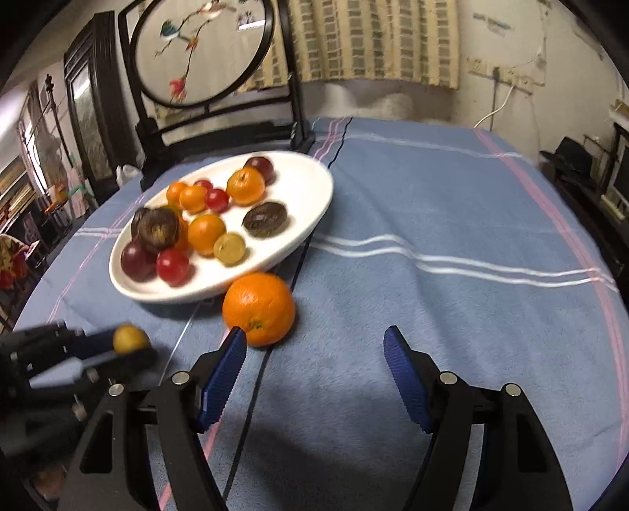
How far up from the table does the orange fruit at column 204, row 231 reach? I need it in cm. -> 4.2 cm.
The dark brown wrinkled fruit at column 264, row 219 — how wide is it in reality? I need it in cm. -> 3.9 cm.
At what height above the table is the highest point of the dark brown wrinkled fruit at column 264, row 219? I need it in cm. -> 3.0 cm.
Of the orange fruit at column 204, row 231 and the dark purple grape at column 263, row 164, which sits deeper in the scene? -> The dark purple grape.
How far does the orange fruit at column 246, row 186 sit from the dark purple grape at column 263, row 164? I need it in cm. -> 4.5 cm.
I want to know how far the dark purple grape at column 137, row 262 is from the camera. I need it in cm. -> 17.7 cm.
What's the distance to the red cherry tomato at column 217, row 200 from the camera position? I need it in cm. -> 24.7 cm.
